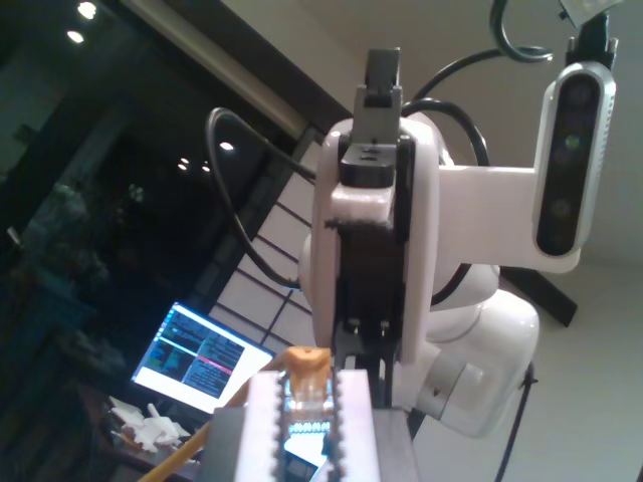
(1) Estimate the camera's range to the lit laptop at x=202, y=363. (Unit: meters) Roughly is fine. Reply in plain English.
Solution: In camera coordinates, the lit laptop at x=202, y=363 has a depth of 2.63 meters.
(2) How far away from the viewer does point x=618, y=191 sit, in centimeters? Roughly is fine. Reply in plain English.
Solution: From the lens, point x=618, y=191 is about 291 centimeters away.
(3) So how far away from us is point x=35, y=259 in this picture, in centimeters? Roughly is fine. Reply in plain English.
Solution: Relative to the camera, point x=35, y=259 sits at a depth of 297 centimeters.
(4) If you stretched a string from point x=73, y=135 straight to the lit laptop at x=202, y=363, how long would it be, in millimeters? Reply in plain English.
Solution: A string stretched from point x=73, y=135 to the lit laptop at x=202, y=363 would measure 1359 millimeters.
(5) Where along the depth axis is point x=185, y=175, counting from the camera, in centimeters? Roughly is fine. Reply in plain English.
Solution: Point x=185, y=175 appears at a camera distance of 335 centimeters.
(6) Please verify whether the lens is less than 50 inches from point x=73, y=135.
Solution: No.
